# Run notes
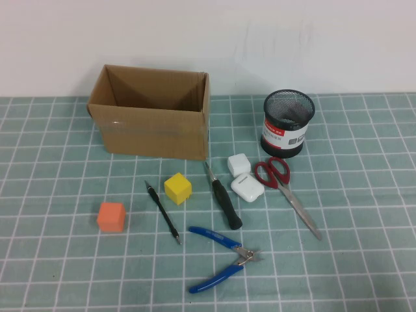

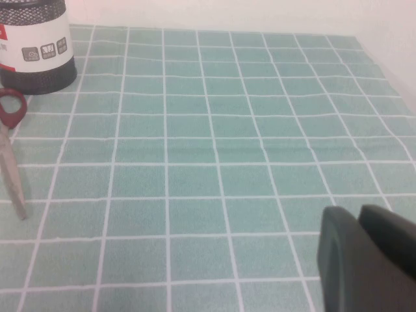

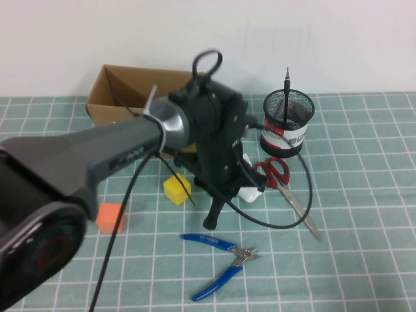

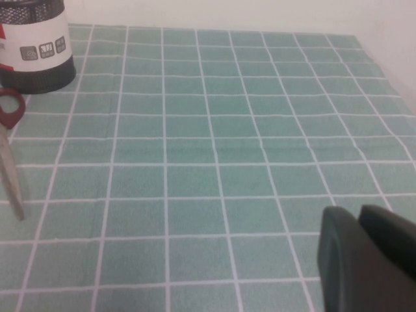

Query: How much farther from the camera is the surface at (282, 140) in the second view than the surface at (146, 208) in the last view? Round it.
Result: 0.08 m
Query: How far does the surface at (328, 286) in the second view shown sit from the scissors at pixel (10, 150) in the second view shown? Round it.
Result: 0.33 m
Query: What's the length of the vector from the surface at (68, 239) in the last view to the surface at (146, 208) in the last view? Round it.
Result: 0.06 m
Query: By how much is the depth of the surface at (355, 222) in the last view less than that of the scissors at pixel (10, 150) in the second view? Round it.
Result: 0.25 m
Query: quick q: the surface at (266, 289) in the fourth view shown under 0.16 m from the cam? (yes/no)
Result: no
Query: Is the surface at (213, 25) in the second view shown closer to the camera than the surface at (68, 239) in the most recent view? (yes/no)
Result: no
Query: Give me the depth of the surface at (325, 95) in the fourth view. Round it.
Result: 0.47 m
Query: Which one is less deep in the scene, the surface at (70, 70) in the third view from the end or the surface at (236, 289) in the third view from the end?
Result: the surface at (236, 289) in the third view from the end
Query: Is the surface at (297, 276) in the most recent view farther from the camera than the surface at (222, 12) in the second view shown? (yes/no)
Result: no
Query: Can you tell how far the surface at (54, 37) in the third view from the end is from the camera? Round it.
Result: 0.40 m
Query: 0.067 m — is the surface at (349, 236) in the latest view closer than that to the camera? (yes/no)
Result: no
